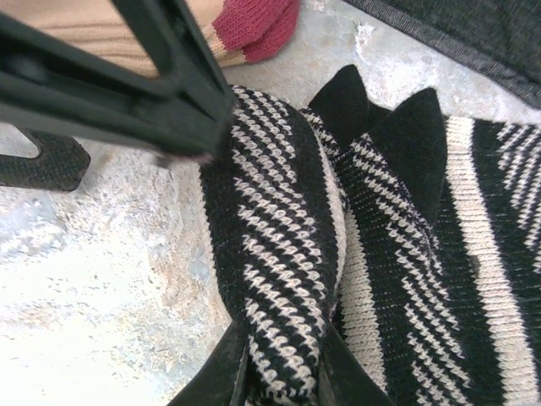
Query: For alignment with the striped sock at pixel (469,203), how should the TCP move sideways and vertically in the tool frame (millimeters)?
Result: Move 67 millimetres to the right and 22 millimetres up to align with the striped sock at pixel (469,203).
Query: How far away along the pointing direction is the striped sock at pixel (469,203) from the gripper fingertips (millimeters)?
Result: 36 millimetres or so.
